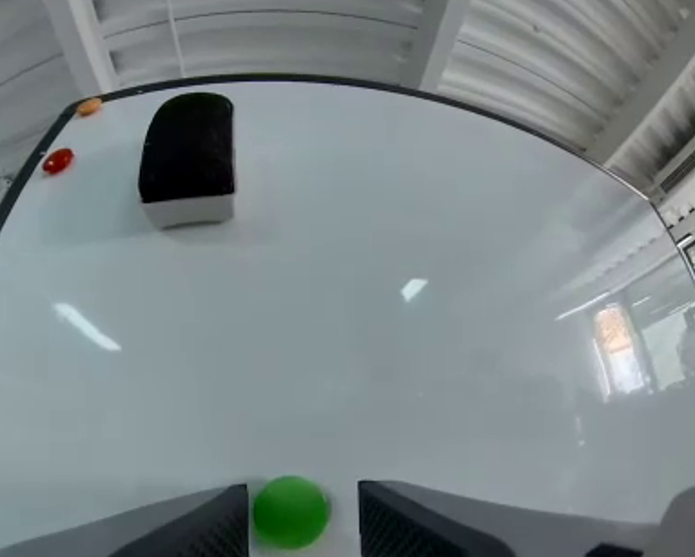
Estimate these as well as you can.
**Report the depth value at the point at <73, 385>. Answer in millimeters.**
91 mm

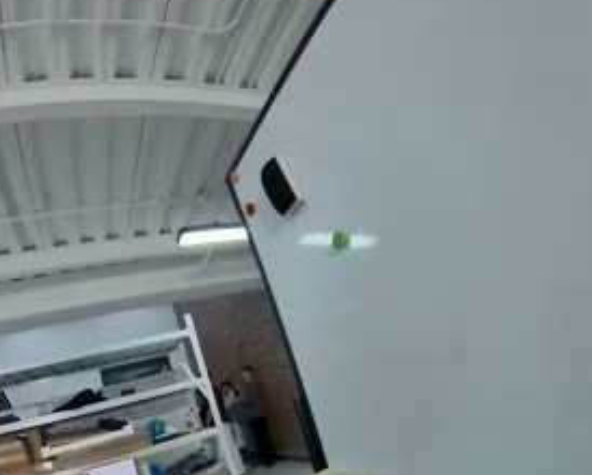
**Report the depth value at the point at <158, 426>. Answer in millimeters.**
1991 mm

